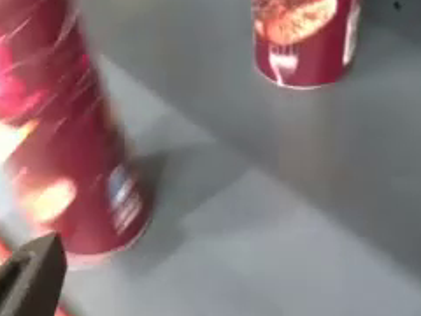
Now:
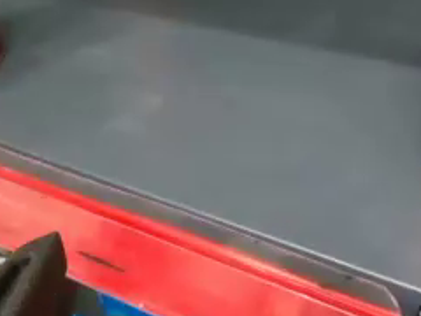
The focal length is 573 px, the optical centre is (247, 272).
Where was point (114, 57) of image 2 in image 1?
[256, 264]
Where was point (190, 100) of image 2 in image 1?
out of view
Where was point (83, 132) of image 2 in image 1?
out of view
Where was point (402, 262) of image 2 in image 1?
out of view
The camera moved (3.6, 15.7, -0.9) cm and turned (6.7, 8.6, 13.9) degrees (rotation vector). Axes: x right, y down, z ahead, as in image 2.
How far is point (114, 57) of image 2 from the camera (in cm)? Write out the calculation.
In image 1: (256, 264)
Lens distortion: small
Corrected for the turn = (256, 264) rotated by (-6.7, -8.6, -13.9) degrees = (176, 339)
Shift in y = 339 - 57 = 282 px
Pixels from centre = 339 - 272 = 67 px
Depth = (focal length × move down - pixels from centre × move ahead) / shift = (573 × 15.7 - 67 × (-0.9)) / 282 = (8996.1 - (-60.3)) / 282 = 9056.4 / 282 = 32.1 cm
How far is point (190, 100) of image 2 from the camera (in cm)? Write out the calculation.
In image 1: out of view, so can't triangulate
Depth ≈ 28.2 cm
